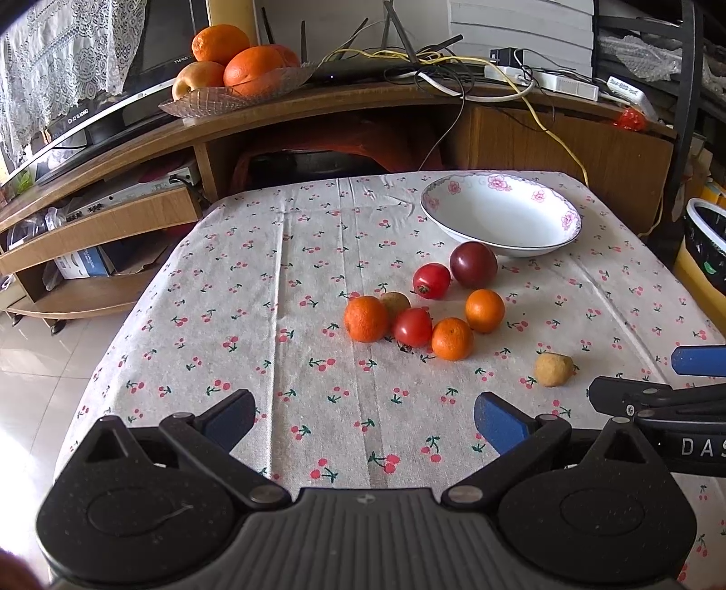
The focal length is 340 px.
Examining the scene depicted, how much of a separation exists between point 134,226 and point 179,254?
0.525 feet

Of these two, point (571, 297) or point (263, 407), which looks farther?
point (571, 297)

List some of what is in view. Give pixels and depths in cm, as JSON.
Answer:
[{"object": "larger dark purple-red round tomato", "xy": [473, 264], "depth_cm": 27.4}, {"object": "small brownish-green fruit", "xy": [394, 302], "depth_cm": 25.5}]

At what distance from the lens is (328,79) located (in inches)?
17.89

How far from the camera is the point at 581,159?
436 millimetres

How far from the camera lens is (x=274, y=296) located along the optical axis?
299mm

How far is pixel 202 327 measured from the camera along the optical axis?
0.898ft

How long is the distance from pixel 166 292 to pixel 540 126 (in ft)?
1.757

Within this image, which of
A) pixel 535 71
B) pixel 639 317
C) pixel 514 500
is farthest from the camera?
pixel 535 71

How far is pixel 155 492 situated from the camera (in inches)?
2.03

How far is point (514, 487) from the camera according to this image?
5.8 centimetres

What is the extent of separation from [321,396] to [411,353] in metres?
0.073

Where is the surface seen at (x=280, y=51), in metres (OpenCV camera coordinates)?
(-0.127, -0.391, 0.385)

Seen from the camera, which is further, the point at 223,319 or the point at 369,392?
the point at 223,319

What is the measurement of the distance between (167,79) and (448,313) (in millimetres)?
685

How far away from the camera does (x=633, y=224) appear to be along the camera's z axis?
1.643 feet

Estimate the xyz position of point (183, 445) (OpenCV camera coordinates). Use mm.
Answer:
(-46, 34, 72)

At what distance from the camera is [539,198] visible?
37.0cm
